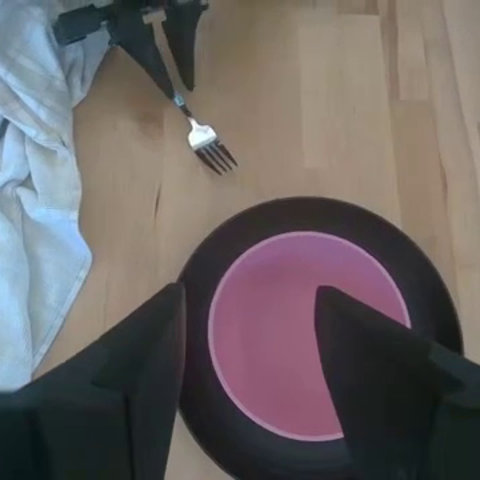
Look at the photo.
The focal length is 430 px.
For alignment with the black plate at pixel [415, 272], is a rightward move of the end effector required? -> Yes.
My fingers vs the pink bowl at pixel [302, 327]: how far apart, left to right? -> With respect to the gripper tips, the lateral displacement of the pink bowl at pixel [302, 327] is 0.065 m to the right.
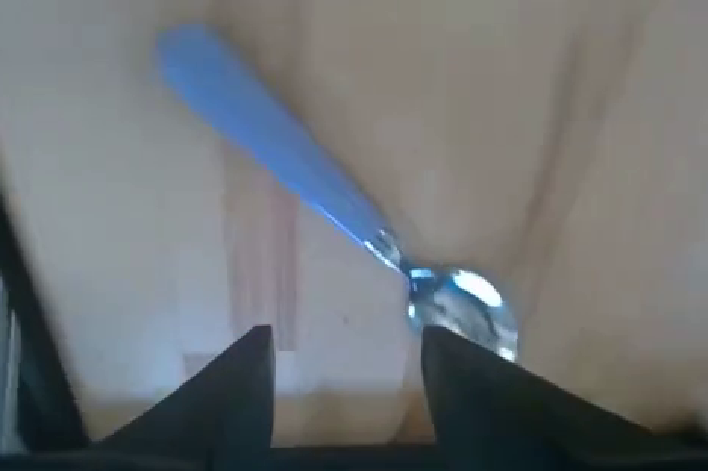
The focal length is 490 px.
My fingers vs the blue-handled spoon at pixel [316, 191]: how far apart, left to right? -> With respect to the gripper tips, the lateral displacement of the blue-handled spoon at pixel [316, 191] is 0.006 m to the left.
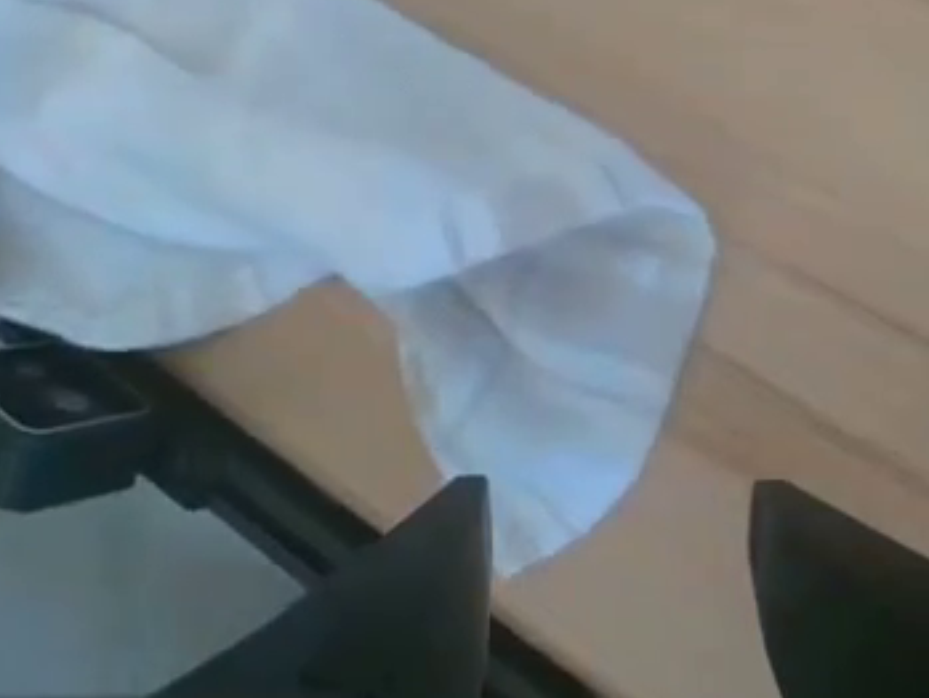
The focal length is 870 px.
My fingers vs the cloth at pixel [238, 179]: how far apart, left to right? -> With respect to the gripper tips, the lateral displacement of the cloth at pixel [238, 179] is 0.087 m to the left.
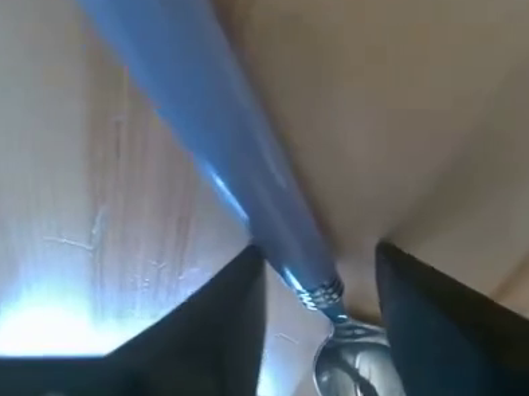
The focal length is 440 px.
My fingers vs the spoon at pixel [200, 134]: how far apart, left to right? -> With respect to the gripper tips, the lateral displacement of the spoon at pixel [200, 134] is 0.024 m to the left.
